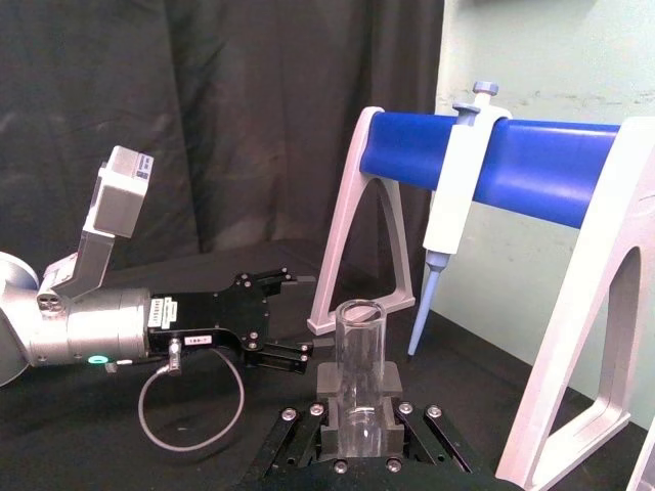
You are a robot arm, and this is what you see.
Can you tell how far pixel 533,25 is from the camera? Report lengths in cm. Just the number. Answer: 66
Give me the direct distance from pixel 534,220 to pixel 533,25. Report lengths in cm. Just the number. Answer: 33
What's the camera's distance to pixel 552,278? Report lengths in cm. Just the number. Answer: 73
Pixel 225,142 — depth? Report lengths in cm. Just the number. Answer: 73
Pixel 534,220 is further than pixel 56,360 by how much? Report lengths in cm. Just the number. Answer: 44
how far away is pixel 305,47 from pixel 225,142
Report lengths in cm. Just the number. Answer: 22
